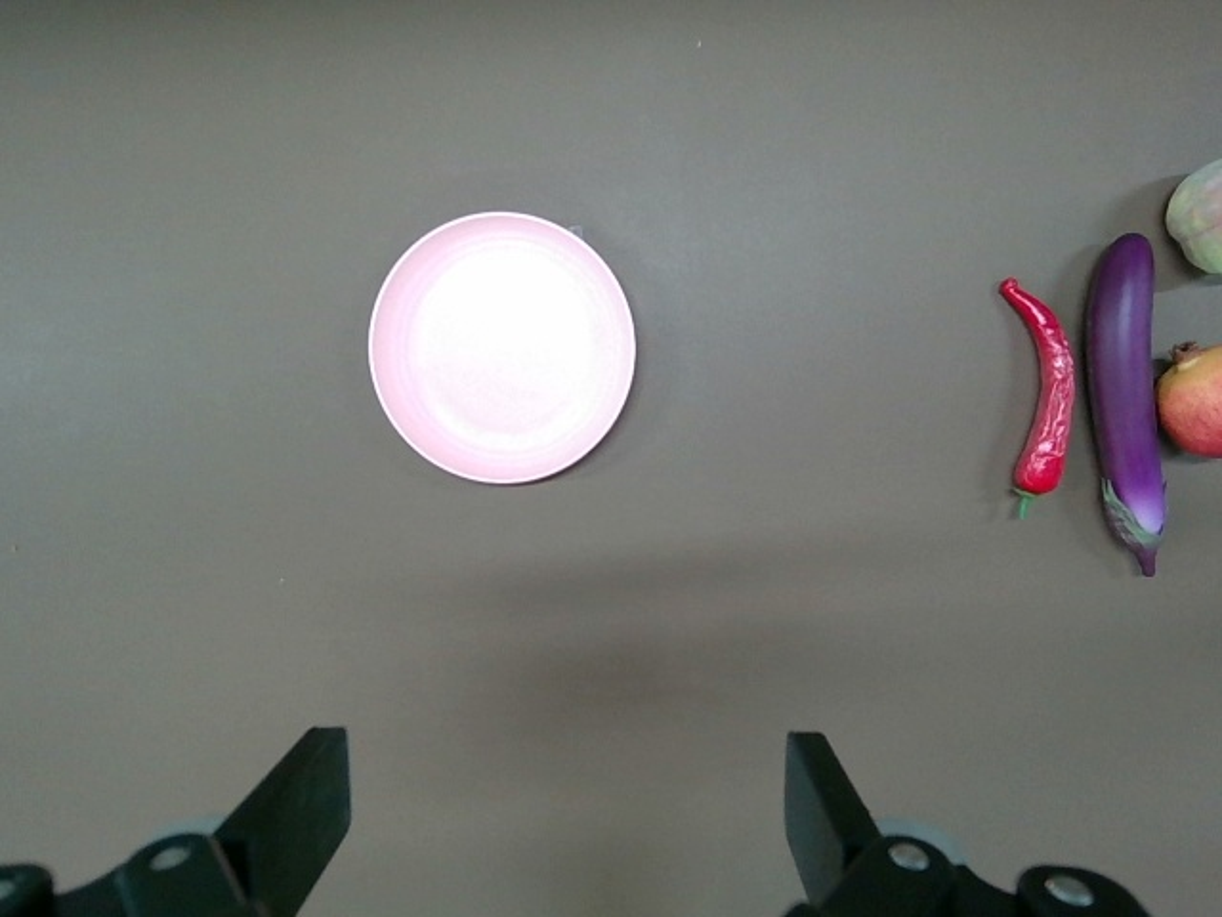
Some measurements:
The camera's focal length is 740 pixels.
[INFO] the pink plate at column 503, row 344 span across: 20 cm
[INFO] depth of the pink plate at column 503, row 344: 56 cm
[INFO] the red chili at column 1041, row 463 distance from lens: 54 cm
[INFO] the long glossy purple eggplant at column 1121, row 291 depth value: 52 cm
